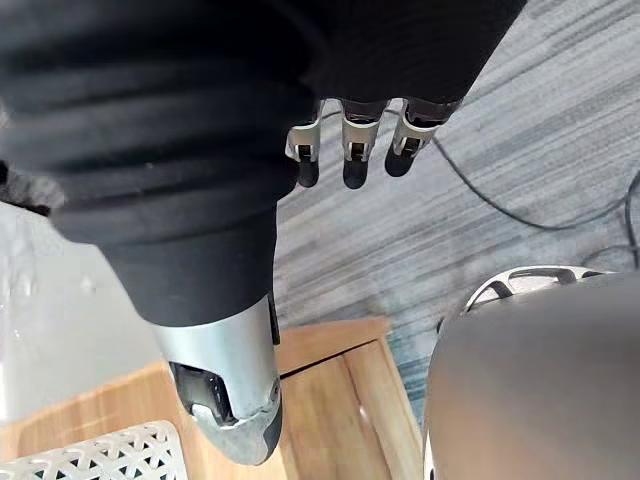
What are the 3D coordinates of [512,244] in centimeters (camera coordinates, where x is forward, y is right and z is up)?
(51.1, 34.0, 1.1)

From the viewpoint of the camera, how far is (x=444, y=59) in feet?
0.197

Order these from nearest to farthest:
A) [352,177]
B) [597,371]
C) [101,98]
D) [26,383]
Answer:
1. [101,98]
2. [597,371]
3. [352,177]
4. [26,383]

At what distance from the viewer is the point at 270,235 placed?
0.069 meters

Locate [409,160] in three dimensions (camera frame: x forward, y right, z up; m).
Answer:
(0.149, 0.048, 0.045)

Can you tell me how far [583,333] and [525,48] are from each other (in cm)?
69.7

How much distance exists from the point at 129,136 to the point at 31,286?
704mm

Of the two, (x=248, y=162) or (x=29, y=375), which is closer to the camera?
(x=248, y=162)

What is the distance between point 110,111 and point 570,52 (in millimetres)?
756

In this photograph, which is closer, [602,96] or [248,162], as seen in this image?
[248,162]

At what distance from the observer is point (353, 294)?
62.5 cm

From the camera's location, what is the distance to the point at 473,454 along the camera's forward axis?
0.291 ft

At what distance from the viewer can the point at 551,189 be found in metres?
0.499

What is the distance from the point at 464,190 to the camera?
1.837ft

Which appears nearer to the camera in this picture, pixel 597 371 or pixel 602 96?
pixel 597 371

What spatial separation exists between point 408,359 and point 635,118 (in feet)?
1.755

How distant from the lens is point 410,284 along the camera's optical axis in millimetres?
575

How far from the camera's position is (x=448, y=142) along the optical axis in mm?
589

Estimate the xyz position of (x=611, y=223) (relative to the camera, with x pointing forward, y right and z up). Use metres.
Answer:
(0.457, 0.460, 0.043)

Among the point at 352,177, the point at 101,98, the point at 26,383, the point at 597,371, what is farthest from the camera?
the point at 26,383

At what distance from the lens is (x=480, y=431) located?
0.298ft

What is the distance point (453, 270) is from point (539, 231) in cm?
14.5

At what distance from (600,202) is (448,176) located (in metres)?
0.230
